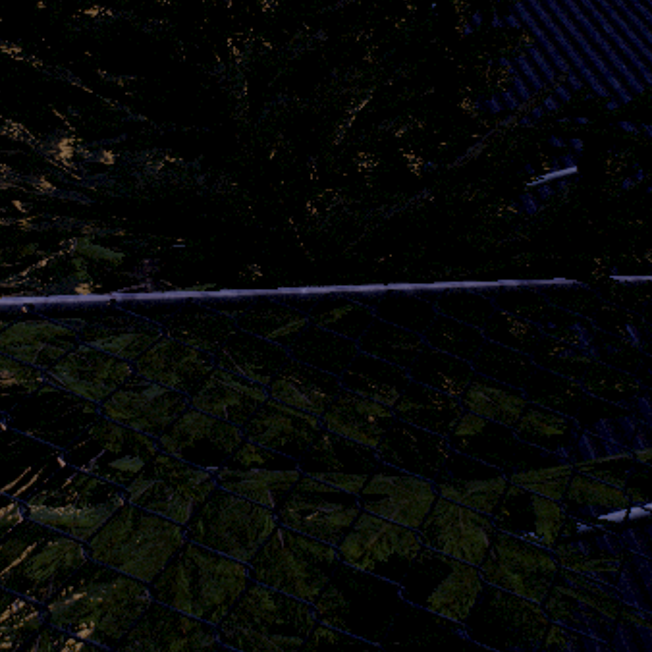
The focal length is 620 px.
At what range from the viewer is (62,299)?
1090 millimetres

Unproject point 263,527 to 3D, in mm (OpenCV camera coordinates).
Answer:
(-232, 669, 2219)

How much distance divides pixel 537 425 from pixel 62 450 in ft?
4.86

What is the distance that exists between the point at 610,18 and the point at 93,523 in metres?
8.00

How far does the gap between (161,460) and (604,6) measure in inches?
318

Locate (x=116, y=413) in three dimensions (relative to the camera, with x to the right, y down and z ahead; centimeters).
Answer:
(-57, 23, 166)

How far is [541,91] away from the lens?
1.14 meters

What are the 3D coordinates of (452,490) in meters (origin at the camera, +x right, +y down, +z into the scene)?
(0.46, 0.60, 2.56)

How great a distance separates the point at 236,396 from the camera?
229cm

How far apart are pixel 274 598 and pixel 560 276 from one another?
3.80ft

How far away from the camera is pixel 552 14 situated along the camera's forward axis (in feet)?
24.8

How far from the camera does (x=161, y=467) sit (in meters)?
1.98

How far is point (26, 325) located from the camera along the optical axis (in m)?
2.81

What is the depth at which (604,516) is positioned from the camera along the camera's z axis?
541 cm

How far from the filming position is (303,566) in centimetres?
198

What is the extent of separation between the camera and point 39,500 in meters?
2.71
